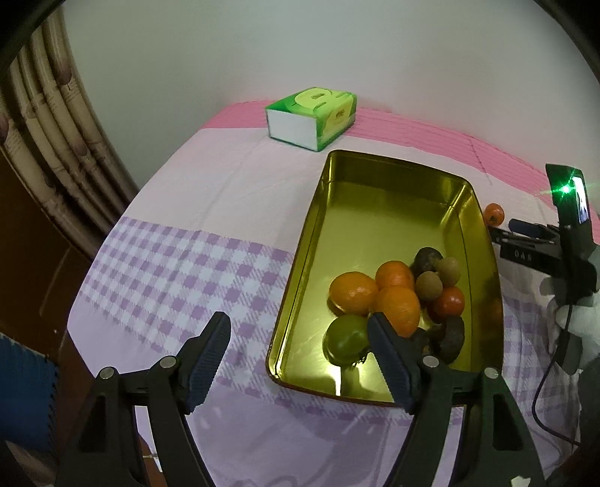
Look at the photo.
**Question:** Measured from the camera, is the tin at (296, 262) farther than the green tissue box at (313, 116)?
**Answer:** No.

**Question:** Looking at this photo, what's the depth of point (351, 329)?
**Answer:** 15.1 centimetres.

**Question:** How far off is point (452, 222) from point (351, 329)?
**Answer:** 19.4 centimetres.

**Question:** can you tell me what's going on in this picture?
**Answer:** a robot's gripper is in front of a metal tray holding several round fruits or vegetables, with a green and white box behind it and another gripper-like device on the right.

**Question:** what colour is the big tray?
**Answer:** shiny gold

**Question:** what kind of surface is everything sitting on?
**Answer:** it's all on a table or bed-like surface covered with a pink, white and purple checked cloth.

